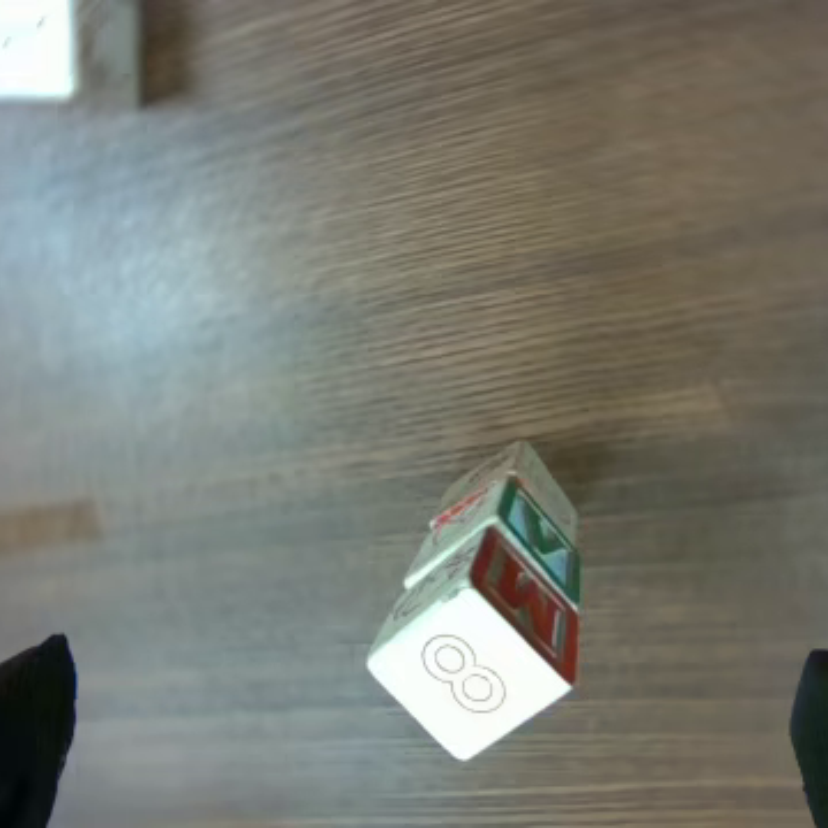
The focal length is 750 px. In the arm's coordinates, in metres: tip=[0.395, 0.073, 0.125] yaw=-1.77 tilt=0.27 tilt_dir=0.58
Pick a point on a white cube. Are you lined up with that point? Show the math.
White cube: pixel (474, 654)
Where the gripper would land: (521, 425)
Error right in the picture ≈ 0.000 m
Error up in the picture ≈ -0.025 m
Picture right, in the arm's axes = (cos(yaw), sin(yaw)) = (cos(-1.77), sin(-1.77)) = (-0.198, -0.980)
Picture up, in the arm's axes = (-sin(yaw), cos(yaw)) = (0.980, -0.198)
Move = error right * picture right + error up * picture up = 0.000 * (-0.198, -0.980) + (-0.025) * (0.980, -0.198) = (-0.025, 0.005) m
New position = tip + move = (0.395, 0.073) + (-0.025, 0.005) = (0.370, 0.078) m
Distance to move = sqrt((-0.025)^2 + 0.005^2) = 0.025 m
Lined up (within 0.02 m)? 0.025 >= 0.02, so no
